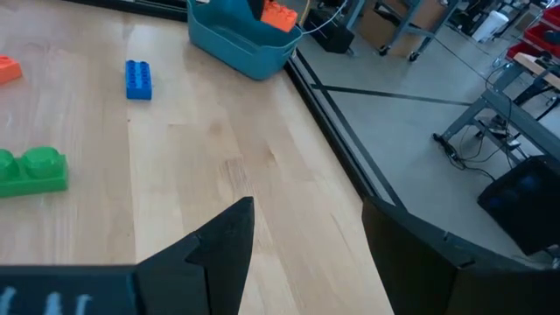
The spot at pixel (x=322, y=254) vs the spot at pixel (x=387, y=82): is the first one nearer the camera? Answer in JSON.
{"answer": true}
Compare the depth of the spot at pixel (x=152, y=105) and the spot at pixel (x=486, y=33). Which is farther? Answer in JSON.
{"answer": "spot at pixel (x=486, y=33)"}
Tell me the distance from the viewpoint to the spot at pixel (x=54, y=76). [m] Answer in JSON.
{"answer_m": 0.37}
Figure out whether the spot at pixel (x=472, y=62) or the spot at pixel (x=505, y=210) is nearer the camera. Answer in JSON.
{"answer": "spot at pixel (x=505, y=210)"}
